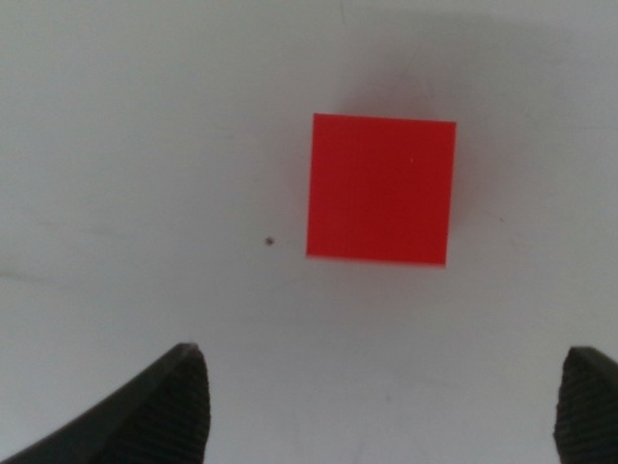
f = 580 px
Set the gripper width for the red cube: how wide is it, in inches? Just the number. 1.9
